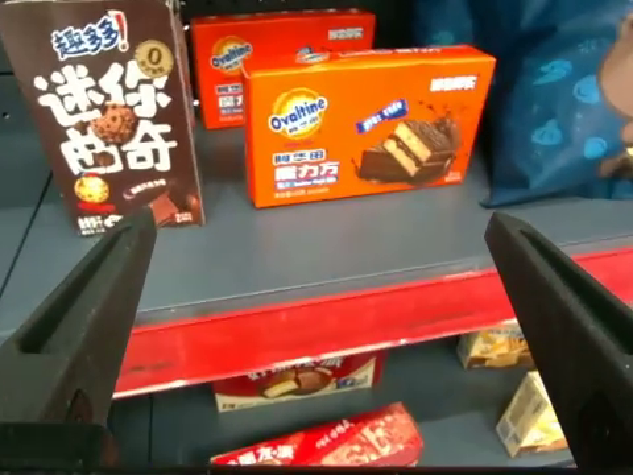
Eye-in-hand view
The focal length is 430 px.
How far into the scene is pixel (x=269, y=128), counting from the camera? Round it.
0.28 m
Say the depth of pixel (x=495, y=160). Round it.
0.34 m
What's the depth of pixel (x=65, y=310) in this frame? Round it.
0.08 m
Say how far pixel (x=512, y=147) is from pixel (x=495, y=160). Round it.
0.02 m
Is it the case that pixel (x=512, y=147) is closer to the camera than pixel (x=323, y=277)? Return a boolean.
False
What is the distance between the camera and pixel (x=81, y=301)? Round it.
0.08 m
